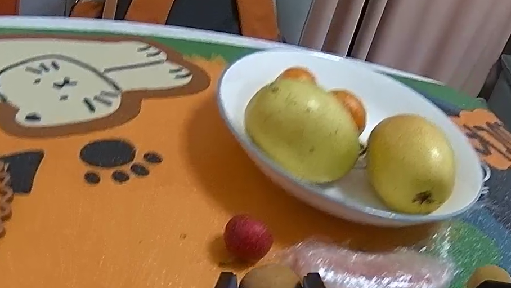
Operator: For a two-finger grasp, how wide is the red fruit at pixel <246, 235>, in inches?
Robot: 1.0 in
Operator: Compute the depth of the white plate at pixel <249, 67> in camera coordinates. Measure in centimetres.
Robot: 31.9 cm
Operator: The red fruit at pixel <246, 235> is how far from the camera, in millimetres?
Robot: 213 mm
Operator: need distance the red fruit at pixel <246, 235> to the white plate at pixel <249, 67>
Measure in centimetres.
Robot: 15.8 cm
